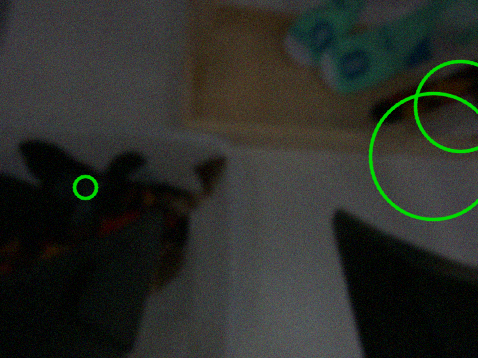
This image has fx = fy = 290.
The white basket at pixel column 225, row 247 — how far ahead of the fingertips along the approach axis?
0.072 m
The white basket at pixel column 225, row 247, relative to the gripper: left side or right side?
left
